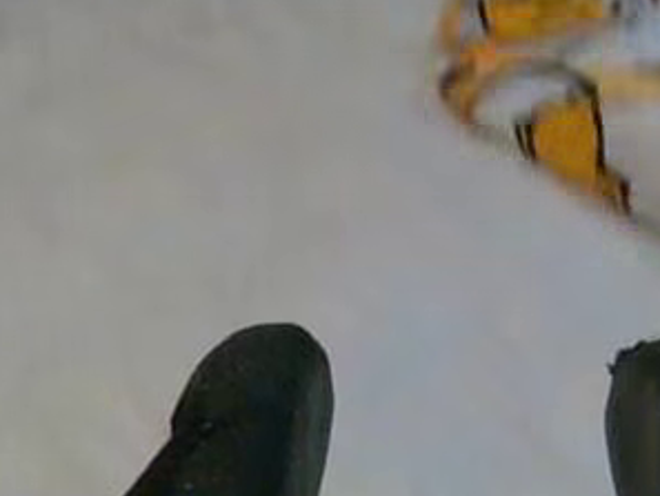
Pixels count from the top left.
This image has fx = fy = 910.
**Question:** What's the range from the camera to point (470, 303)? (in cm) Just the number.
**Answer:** 42.6

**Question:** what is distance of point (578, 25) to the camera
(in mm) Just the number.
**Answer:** 639

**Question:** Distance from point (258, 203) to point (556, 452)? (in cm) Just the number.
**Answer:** 27.0

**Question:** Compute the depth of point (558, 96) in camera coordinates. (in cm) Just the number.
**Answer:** 52.6

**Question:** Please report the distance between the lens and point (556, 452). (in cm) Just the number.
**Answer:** 33.9

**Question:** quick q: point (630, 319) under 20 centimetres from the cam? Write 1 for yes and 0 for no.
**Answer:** 0

